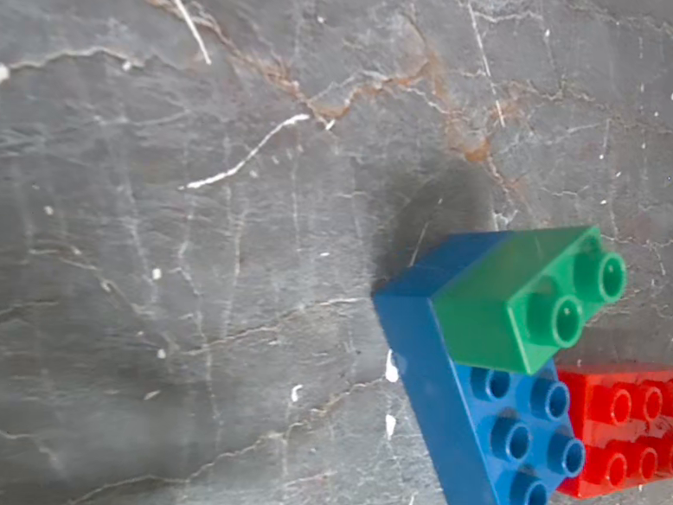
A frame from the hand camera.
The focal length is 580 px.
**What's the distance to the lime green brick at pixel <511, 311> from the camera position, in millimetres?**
109 millimetres or so.

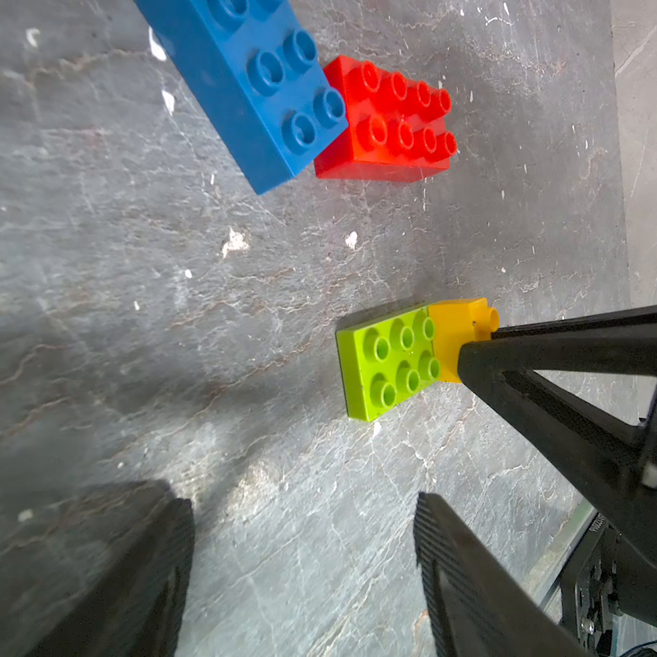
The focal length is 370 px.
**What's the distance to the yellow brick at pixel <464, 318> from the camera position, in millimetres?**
143 millimetres or so.

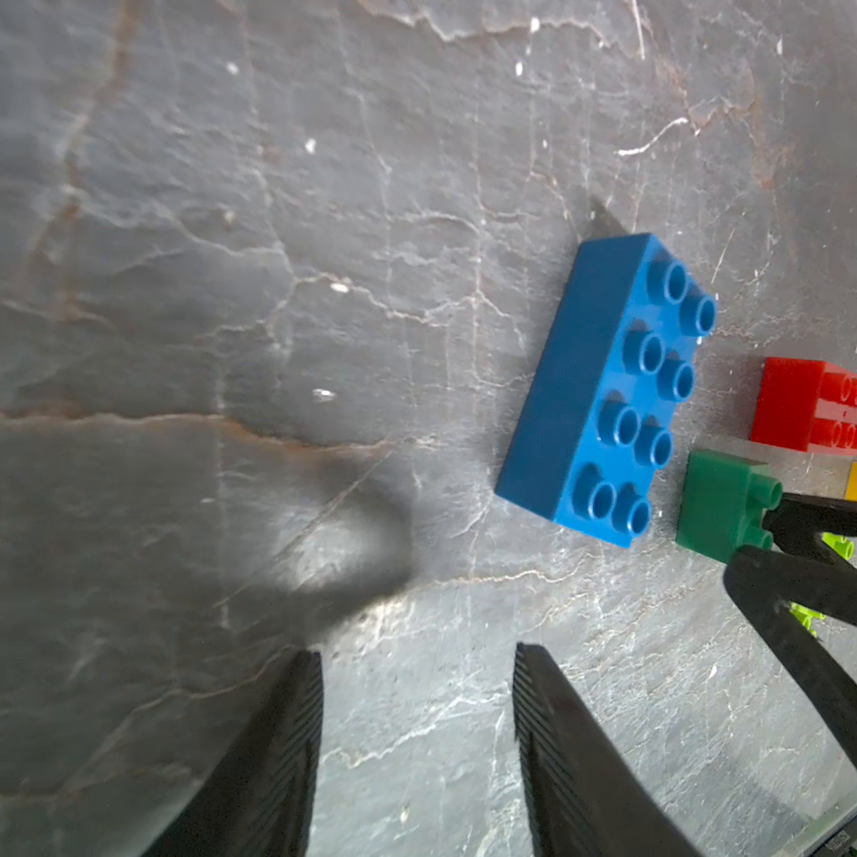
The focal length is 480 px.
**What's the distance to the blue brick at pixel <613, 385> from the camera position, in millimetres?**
107 millimetres or so.

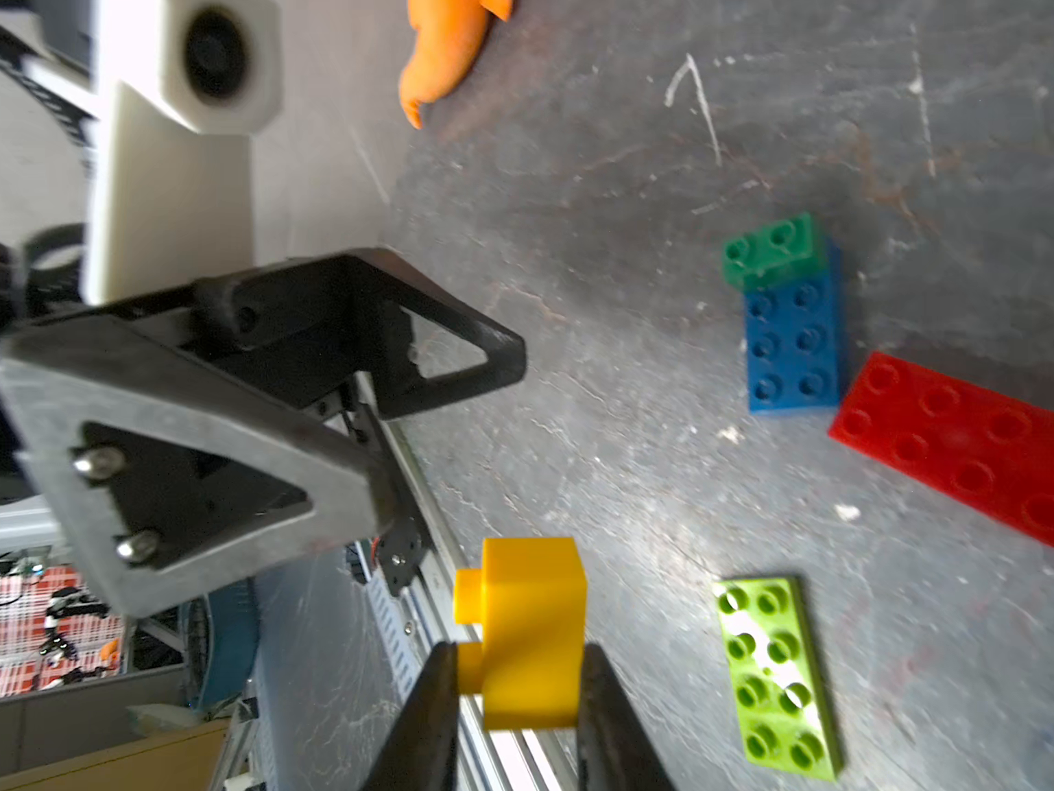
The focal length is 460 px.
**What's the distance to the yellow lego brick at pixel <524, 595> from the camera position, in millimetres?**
84 millimetres or so.

